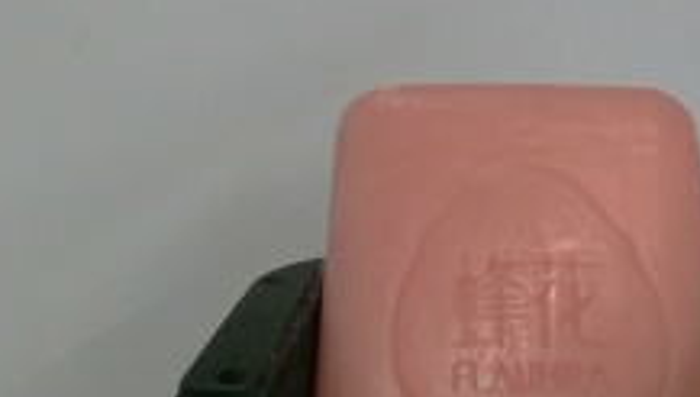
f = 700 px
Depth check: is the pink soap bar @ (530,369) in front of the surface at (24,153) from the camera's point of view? yes
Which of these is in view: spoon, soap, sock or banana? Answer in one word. Soap
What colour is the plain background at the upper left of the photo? The background there is grey.
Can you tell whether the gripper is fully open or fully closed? No, only a dark green piece that may be part of the gripper is in view, so its state can't be told.
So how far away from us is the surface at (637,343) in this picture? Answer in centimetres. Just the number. 6.9
